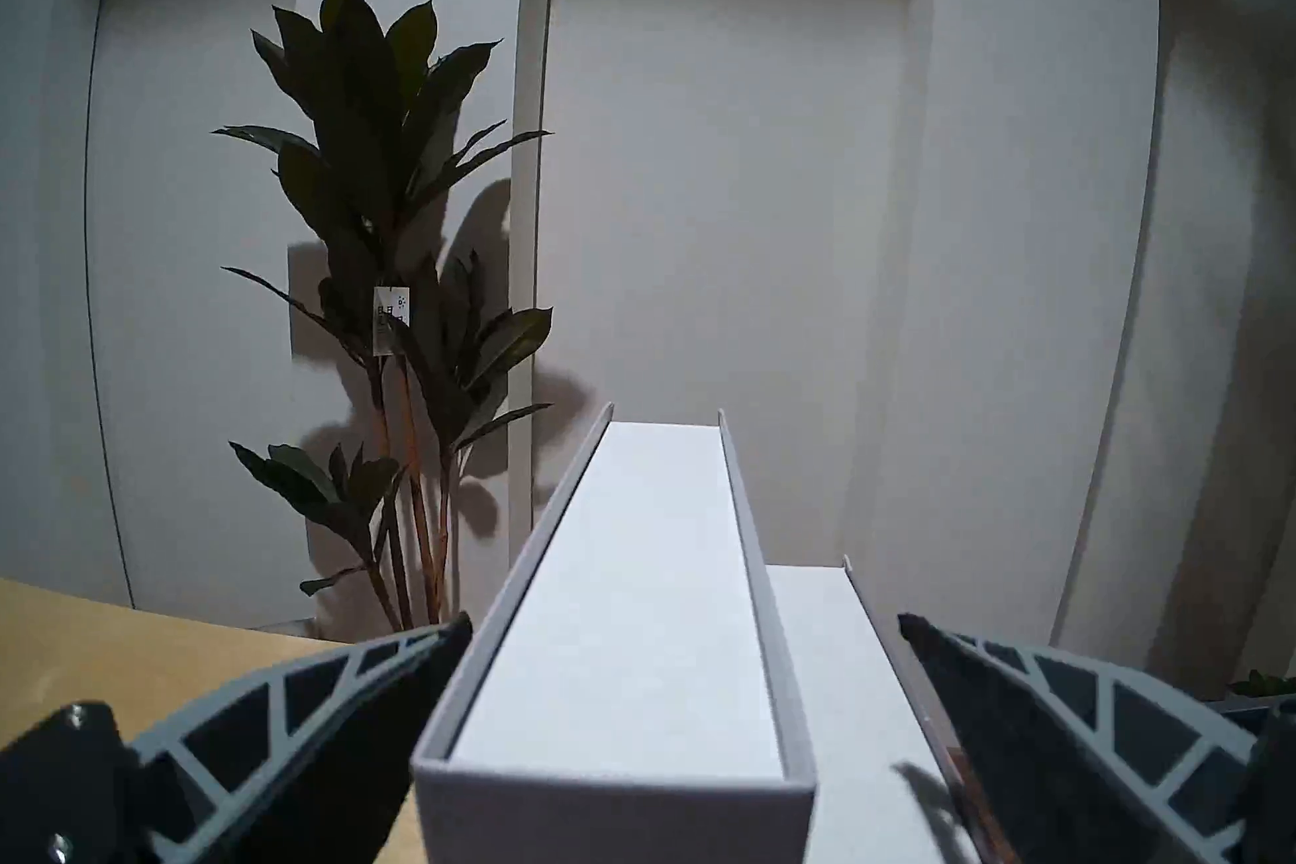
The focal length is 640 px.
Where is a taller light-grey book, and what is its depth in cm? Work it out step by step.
Location: (614, 753)
Edge pixels: (413, 760), (811, 760)
Size in the image = 811 − 413 = 398 px
Actual size ≈ 4.0 cm
Distance = focal length × actual size / size in the image = 640 × 4.0 / 398 = 6.4 cm
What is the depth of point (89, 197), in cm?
142.3
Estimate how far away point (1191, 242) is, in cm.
142.3
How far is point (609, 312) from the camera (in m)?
1.501
